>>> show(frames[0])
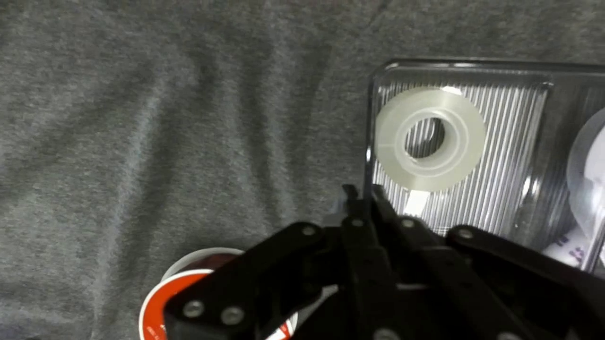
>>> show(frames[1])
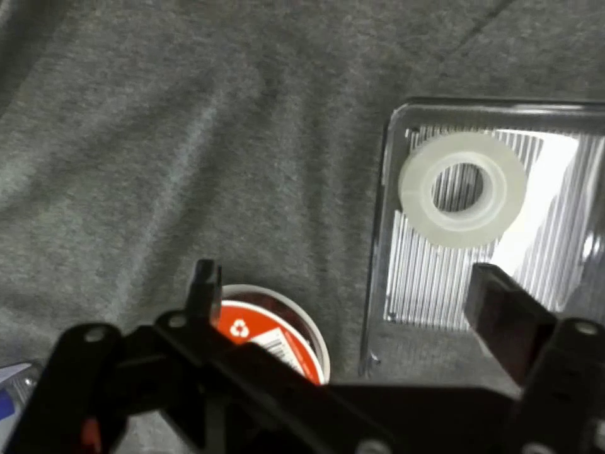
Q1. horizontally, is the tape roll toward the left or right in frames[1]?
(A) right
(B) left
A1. A

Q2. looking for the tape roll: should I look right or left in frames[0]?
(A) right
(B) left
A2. A

